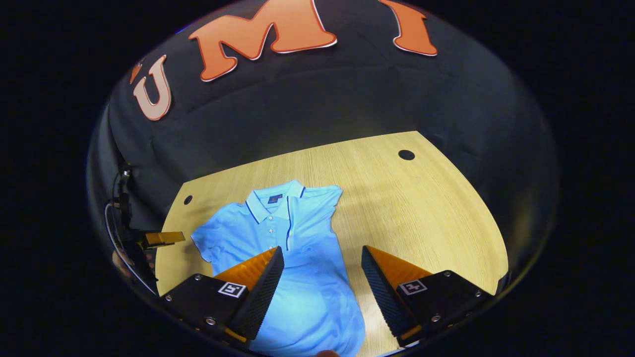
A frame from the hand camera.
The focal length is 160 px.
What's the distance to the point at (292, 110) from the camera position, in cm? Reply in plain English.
The camera is separated from the point at (292, 110) by 40.6cm.
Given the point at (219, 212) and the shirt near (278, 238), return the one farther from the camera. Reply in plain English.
Of the pair the point at (219, 212) and the shirt near (278, 238), the one farther out is the point at (219, 212).
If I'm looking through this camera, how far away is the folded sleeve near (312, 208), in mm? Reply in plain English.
The folded sleeve near (312, 208) lies at roughly 350mm from the camera.
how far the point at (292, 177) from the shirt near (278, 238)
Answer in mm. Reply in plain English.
Between the point at (292, 177) and the shirt near (278, 238), the distance is 213mm.
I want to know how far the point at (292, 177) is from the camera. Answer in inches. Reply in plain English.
The point at (292, 177) sits 18.1in from the camera.
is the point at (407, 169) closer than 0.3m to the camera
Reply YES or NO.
NO
